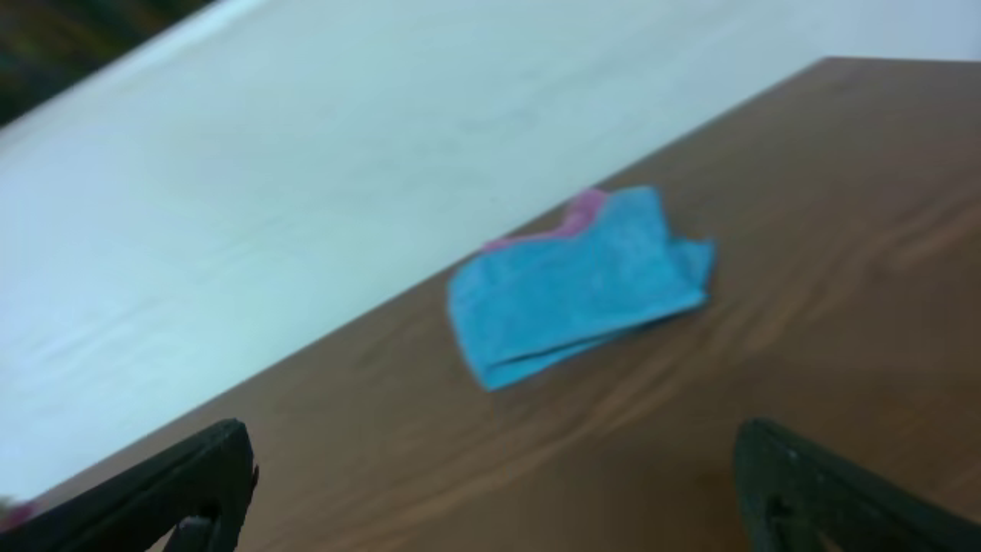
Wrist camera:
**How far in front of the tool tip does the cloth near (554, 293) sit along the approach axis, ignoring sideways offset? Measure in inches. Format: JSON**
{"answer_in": 12.1}

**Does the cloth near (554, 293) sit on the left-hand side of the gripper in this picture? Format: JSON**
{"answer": false}

